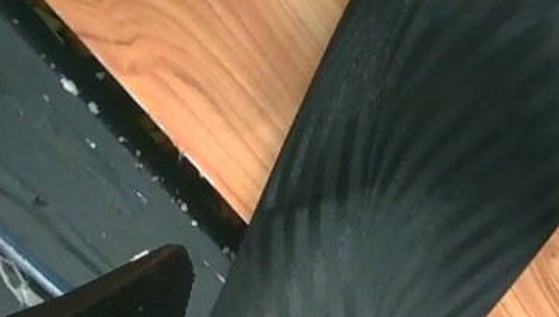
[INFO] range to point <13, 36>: 18.6cm
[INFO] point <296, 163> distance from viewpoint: 14.7cm
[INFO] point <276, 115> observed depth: 17.6cm
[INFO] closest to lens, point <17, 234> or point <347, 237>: point <347, 237>
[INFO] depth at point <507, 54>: 11.4cm
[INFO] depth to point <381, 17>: 12.3cm
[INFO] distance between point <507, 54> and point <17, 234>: 17.3cm
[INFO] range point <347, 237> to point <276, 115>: 4.4cm
